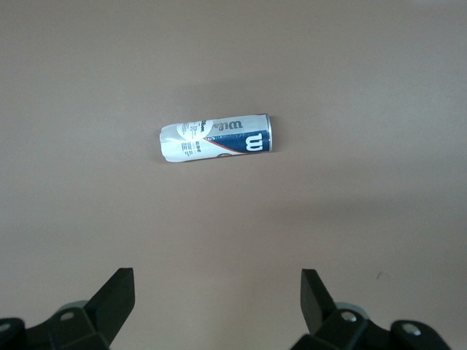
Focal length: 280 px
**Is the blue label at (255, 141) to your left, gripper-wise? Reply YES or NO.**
NO

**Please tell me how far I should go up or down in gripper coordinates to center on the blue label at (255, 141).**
It's 0.098 meters up.

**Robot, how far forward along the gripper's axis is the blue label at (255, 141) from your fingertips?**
Still 0.373 meters.

